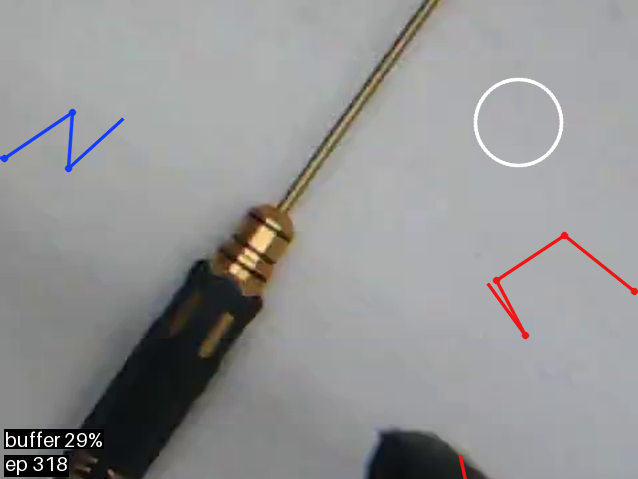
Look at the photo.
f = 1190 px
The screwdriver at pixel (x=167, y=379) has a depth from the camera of 27 centimeters.
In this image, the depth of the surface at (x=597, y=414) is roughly 29 centimeters.
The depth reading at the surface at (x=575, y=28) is 29 centimeters.
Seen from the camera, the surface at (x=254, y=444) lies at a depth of 28 centimeters.
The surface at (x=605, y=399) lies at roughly 29 centimeters from the camera.
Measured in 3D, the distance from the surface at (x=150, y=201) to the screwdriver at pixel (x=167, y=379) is 4 centimeters.
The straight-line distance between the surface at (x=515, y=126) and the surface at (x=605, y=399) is 7 centimeters.
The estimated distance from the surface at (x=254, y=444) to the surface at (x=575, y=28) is 12 centimeters.
